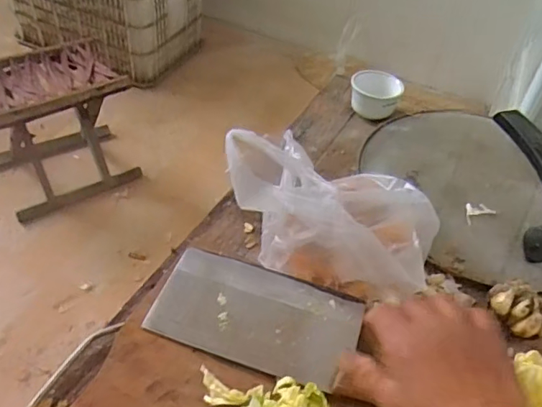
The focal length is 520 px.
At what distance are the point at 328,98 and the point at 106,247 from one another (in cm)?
61.9

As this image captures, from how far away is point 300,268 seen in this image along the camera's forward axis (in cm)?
52.4

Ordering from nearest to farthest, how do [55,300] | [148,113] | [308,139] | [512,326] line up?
[512,326]
[308,139]
[55,300]
[148,113]

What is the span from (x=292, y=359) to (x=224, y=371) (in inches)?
2.37

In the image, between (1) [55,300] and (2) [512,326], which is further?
(1) [55,300]

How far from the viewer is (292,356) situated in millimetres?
459

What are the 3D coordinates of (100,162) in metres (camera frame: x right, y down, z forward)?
(-0.441, -0.107, 1.337)

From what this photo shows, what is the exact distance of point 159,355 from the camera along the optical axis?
0.46m

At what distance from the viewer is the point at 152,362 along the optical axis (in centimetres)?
45.3

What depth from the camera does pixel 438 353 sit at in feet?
1.12

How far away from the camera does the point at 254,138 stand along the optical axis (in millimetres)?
515

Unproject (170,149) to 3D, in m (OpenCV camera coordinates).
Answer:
(-0.282, -0.150, 1.445)

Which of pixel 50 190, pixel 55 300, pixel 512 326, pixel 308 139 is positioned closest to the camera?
pixel 512 326

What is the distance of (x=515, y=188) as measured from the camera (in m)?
0.69

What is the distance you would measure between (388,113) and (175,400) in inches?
21.44

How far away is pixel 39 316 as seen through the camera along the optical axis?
3.317 ft

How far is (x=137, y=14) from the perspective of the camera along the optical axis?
1.65 metres

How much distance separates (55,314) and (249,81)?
1179 mm

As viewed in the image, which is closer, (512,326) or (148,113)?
(512,326)

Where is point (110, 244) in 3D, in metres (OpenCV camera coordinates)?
(-0.365, 0.092, 1.176)

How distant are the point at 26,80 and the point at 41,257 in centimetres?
44.5

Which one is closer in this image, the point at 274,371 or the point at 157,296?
the point at 274,371

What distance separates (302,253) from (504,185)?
0.34m
